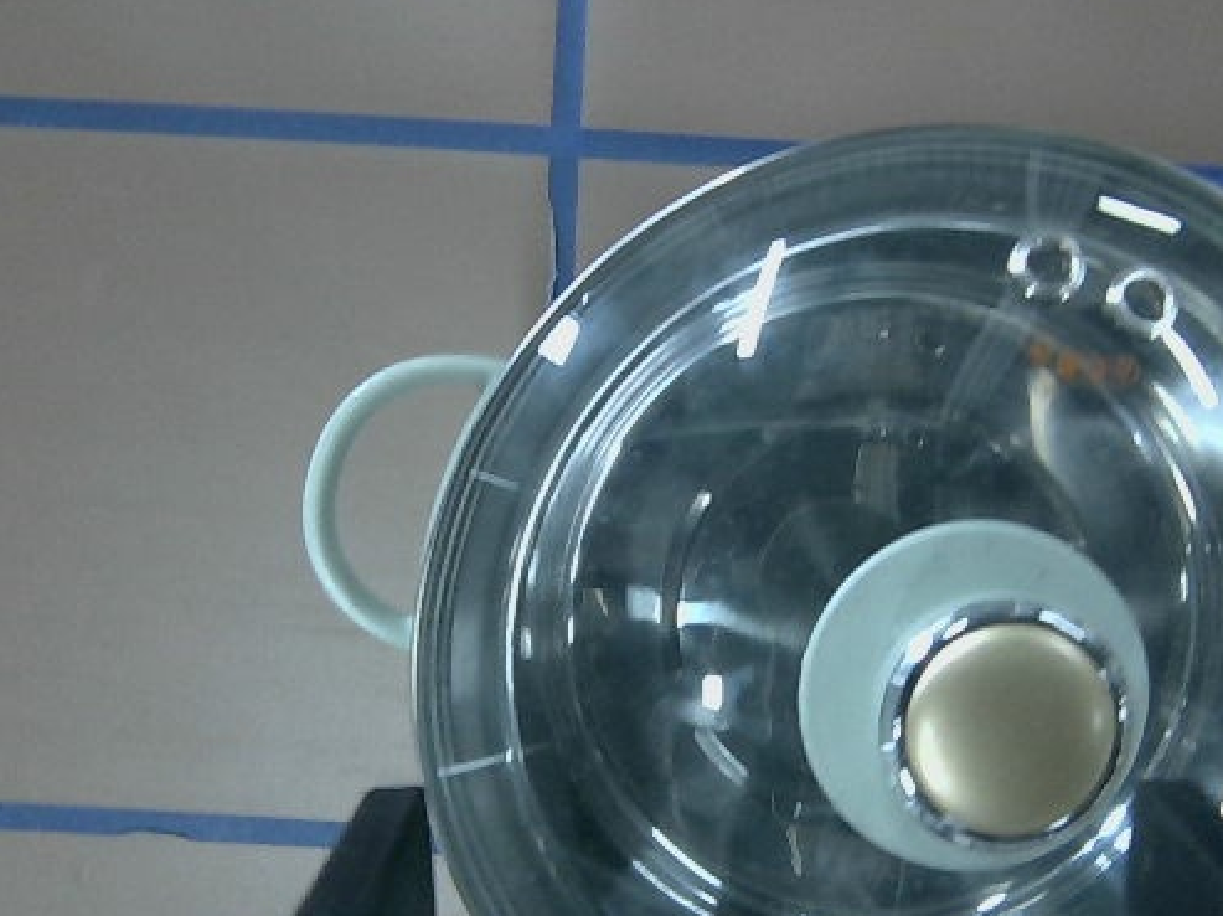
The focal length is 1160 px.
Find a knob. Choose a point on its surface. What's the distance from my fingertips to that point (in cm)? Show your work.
Where the fingertips would meet: at (776, 821), depth ≈ 15.9 cm
Knob: at (1010, 726), depth ≈ 20.3 cm
Ahead = object depth - fingertip depth = 20.3 - 15.9 = 4.4 cm
Right of the fingertips ≈ 4.4 cm
Down from the fingertips ≈ -0.6 cm
Total distance = sqrt(ahead^2 + right^2 + down^2) = sqrt(4.4^2 + 4.4^2 + (-0.6)^2) = 6.3 cm
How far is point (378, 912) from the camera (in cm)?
12.2
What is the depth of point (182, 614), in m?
0.400
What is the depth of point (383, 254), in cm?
39.0
